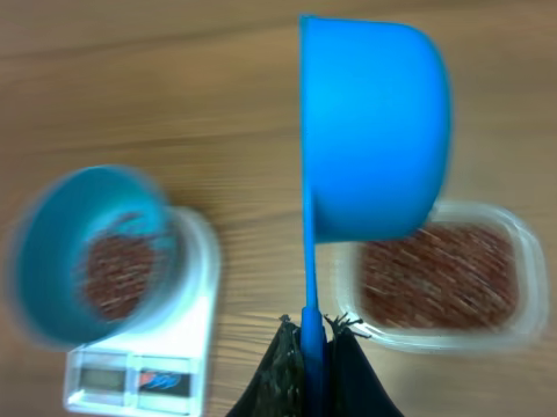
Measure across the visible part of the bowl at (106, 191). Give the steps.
Physical size ~ 16.5 cm
Opposite edges: (67, 176), (111, 335)
Size in pixels = sqrt((111 - 67)**2 + (335 - 176)**2) = 165 px
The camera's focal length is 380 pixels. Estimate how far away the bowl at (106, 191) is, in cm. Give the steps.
Depth = focal length * physical size / size in pixels = 380 * 16.5 / 165 = 38.0 cm
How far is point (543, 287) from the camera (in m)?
0.358
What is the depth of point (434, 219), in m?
0.378
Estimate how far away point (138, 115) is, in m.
0.514
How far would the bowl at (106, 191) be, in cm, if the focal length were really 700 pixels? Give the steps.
Depth = focal length * physical size / size in pixels = 700 * 16.5 / 165 = 70.0 cm
